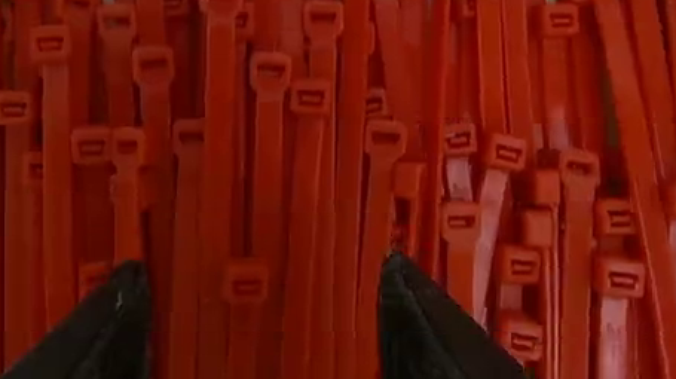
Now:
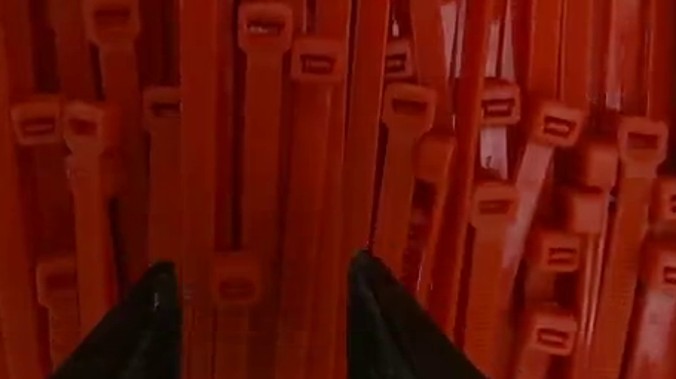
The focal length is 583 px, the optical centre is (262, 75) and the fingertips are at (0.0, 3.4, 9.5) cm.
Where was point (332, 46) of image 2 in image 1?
[322, 84]
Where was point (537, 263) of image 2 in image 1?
[503, 275]
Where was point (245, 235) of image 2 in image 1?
[254, 242]
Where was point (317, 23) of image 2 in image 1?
[310, 70]
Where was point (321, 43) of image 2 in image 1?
[314, 82]
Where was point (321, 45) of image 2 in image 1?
[314, 83]
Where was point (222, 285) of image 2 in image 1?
[234, 283]
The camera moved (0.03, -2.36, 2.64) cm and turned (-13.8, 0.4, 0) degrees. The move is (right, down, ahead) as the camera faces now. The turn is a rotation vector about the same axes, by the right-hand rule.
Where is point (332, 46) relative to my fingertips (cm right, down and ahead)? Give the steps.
In image 1: (322, 84)
Lens distortion: small
Corrected for the turn = (322, 84) rotated by (13.8, -0.4, 0) degrees = (319, -59)
Shift in y = -59 - 46 = -105 px
Pixels from centre = -59 - 75 = -134 px
Depth = (focal length · move down - pixels from centre · move ahead) / shift = (583 · (-2.36) - (-134) · 2.64) / (-105) = (-1375.88 - (-353.76)) / (-105) = -1022.12 / (-105) = 9.7 cm
Right of the camera = (x - centre x) · depth / focal length = (332 - 262) · 9.7 / 583 = 1.2 cm
Down from the camera = (y - centre y) · depth / focal length = (46 - 75) · 9.7 / 583 = -0.5 cm
Offset = (right, down, depth) - fingertips = (1.2, -0.5, 9.7) - (0.0, 3.4, 9.5) = (1.2, -3.9, 0.2) cm
Between the fingers? no
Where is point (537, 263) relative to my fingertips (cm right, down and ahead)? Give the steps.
In image 1: (503, 275)
Lens distortion: small
Corrected for the turn = (503, 275) rotated by (13.8, -0.4, 0) degrees = (486, 127)
Shift in y = 127 - 263 = -136 px
Pixels from centre = 127 - 75 = 52 px
Depth = (focal length · move down - pixels from centre · move ahead) / shift = (583 · (-2.36) - 52 · 2.64) / (-136) = (-1375.88 - 137.28) / (-136) = -1513.16 / (-136) = 11.1 cm
Right of the camera = (x - centre x) · depth / focal length = (537 - 262) · 11.1 / 583 = 5.2 cm
Down from the camera = (y - centre y) · depth / focal length = (263 - 75) · 11.1 / 583 = 3.6 cm
Offset = (right, down, depth) - fingertips = (5.2, 3.6, 11.1) - (0.0, 3.4, 9.5) = (5.2, 0.2, 1.6) cm
Between the fingers? no
